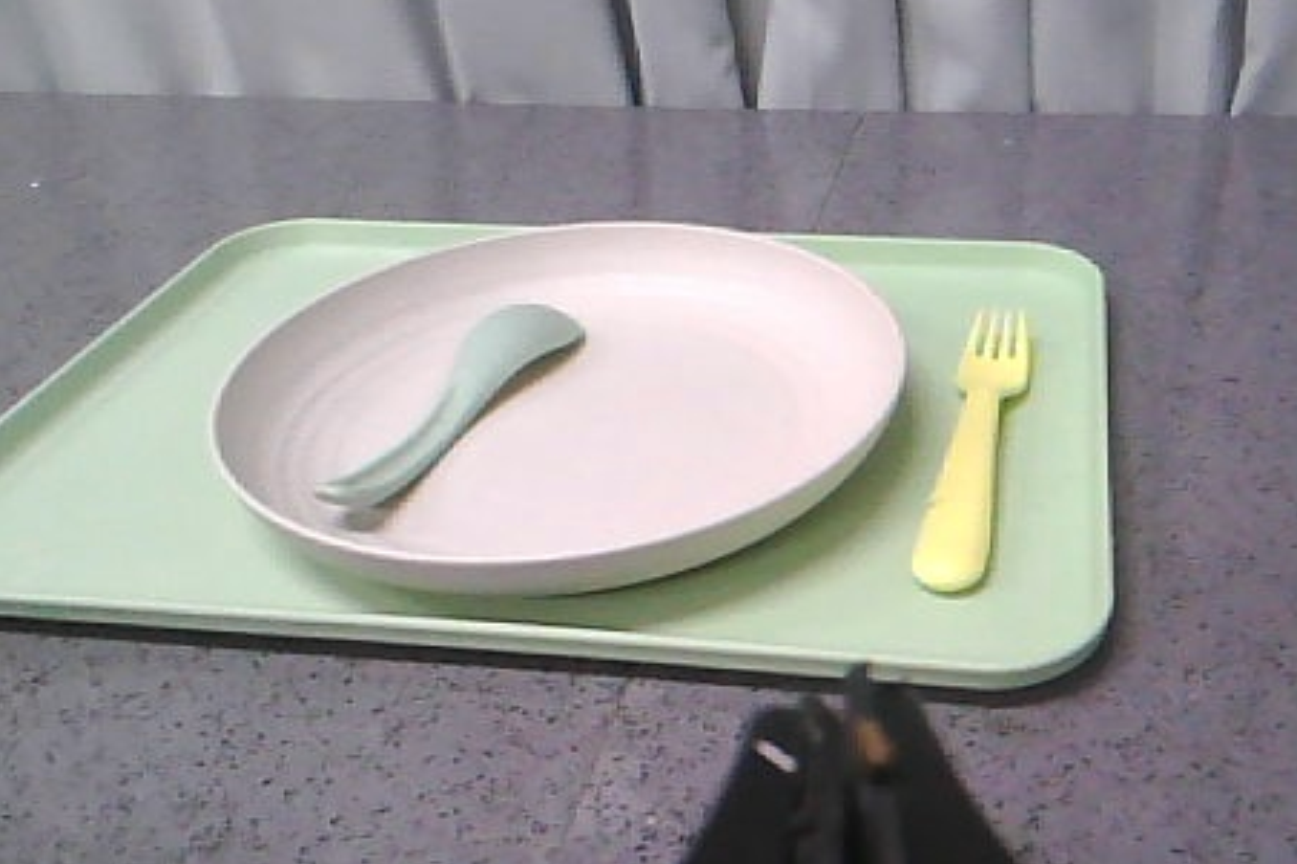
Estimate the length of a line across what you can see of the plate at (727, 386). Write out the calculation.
Actual size ≈ 21.9 cm
Edges: (213, 441), (902, 378)
Apparent size = √((902 − 213)² + (441 − 378)²) = 692 px
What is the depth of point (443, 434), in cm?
48.9
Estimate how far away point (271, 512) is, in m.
0.403
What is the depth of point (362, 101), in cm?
82.4
